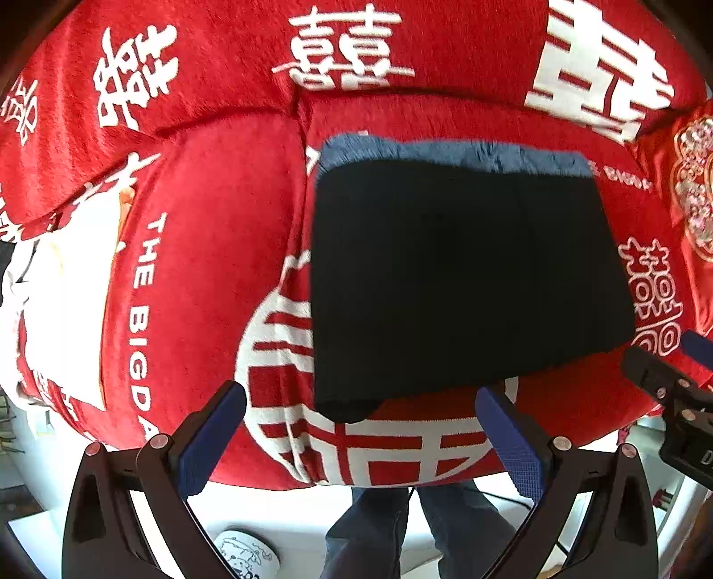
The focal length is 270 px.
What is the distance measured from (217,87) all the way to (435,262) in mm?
371

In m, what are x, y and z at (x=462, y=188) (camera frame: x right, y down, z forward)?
(0.081, -0.088, 0.186)

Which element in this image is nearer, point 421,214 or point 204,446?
point 204,446

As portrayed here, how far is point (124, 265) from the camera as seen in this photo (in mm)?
270

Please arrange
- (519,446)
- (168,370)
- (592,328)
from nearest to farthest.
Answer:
1. (519,446)
2. (592,328)
3. (168,370)

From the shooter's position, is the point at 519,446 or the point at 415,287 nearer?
the point at 519,446

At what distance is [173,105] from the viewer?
0.850 feet

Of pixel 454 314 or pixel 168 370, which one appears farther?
pixel 168 370

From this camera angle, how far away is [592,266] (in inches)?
6.51

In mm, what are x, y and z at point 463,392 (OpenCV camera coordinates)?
(94, 78, 220)

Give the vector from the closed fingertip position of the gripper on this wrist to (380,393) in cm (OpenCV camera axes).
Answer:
(1.5, 2.3, 3.7)

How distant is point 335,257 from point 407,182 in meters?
0.075

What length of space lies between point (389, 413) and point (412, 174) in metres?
0.197

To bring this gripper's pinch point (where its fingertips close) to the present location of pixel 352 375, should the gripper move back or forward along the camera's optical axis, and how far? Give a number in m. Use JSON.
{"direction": "forward", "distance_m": 0.039}

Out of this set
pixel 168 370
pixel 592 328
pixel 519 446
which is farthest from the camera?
pixel 168 370

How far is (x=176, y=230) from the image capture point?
28.0 centimetres

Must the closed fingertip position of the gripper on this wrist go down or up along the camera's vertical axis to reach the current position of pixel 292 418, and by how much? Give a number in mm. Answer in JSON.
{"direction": "down", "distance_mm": 78}

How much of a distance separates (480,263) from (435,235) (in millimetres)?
37

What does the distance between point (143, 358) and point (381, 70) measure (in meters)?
0.468

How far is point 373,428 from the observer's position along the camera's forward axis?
0.759 ft

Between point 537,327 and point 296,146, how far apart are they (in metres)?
0.356

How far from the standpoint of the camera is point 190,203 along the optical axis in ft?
0.956

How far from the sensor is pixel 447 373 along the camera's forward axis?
0.166m

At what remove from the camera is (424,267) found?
174 millimetres

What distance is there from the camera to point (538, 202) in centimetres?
18.2

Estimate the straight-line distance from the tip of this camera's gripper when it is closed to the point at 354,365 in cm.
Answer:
4.0

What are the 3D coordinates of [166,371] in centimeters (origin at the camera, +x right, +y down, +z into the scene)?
(-21.0, 7.5, 24.4)
